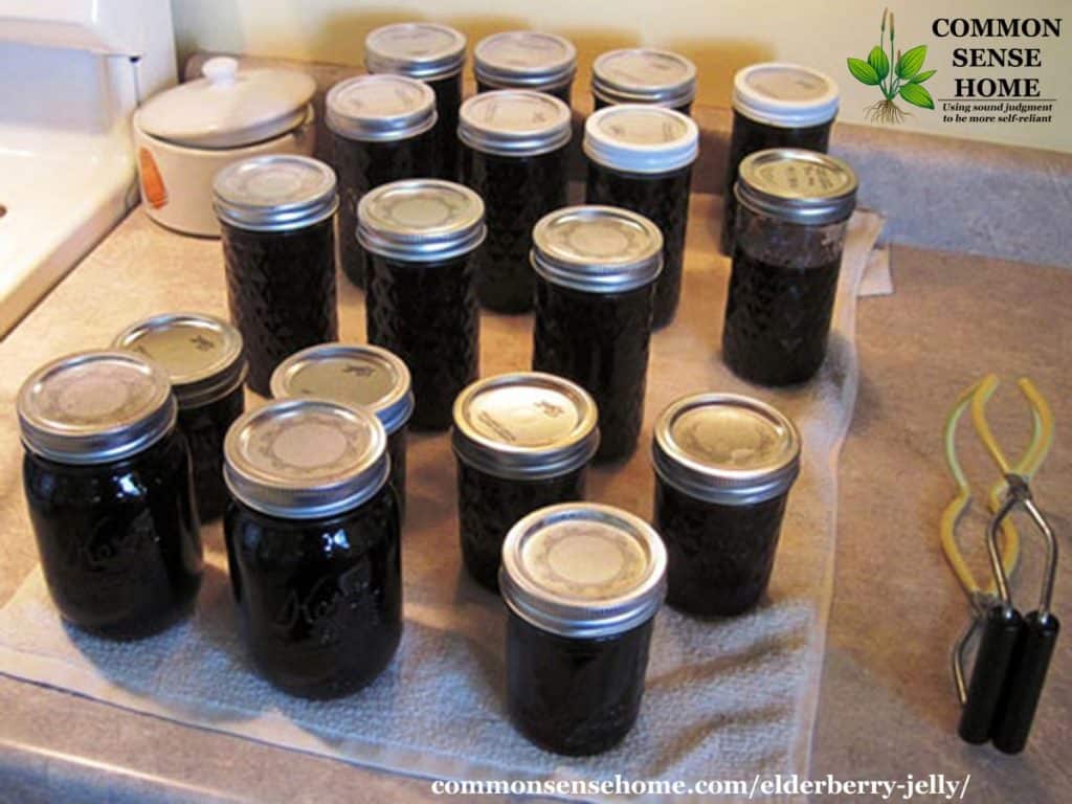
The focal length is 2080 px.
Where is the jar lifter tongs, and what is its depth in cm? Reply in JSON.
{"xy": [992, 606], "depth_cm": 94.5}
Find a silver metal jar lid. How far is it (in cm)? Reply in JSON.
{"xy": [582, 570], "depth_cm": 90.7}
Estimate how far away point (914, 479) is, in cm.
111.3
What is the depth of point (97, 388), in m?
0.942
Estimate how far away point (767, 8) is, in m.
1.310
